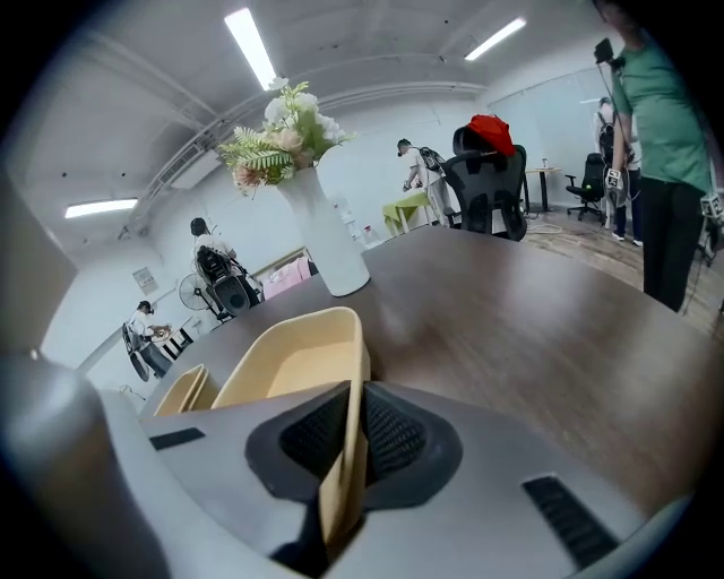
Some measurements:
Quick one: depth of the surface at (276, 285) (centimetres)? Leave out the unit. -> 80.6
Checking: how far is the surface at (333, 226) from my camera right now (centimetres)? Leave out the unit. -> 27.9
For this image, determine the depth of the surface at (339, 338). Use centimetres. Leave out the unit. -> 15.9
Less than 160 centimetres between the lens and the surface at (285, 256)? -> no
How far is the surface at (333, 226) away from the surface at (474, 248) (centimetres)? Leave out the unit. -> 26.3
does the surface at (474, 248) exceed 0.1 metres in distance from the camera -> yes
